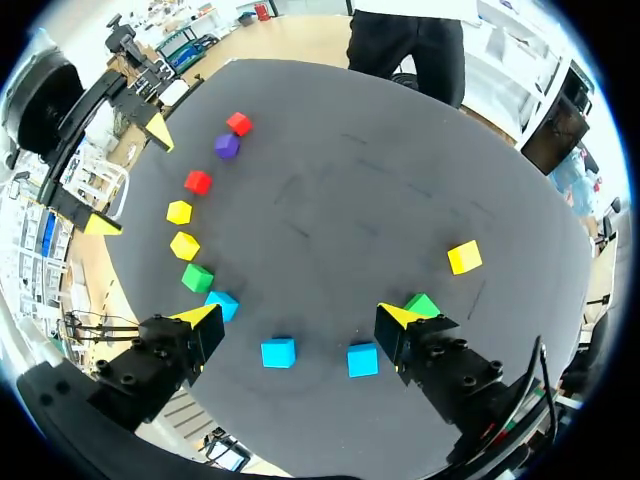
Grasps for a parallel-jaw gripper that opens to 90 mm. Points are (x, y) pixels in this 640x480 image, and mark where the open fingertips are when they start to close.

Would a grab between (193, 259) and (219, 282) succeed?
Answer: Yes

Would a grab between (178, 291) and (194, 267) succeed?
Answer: No

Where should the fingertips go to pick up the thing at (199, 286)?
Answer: [[192, 298], [212, 258]]

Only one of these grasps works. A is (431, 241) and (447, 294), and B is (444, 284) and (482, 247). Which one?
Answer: B

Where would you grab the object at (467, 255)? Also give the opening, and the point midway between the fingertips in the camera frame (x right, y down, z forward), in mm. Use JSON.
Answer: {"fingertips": [[433, 248], [486, 267]], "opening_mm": 83, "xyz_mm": [187, 31, 204]}

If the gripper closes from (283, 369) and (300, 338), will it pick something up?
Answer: Yes

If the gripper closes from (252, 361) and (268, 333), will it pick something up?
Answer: No

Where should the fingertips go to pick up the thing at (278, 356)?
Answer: [[264, 327], [300, 373]]

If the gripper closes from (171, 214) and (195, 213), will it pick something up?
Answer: Yes

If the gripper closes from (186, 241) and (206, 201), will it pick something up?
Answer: No

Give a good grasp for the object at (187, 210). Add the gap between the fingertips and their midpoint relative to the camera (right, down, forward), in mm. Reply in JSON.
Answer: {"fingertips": [[174, 233], [191, 195]], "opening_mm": 72, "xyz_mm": [-214, -32, 320]}

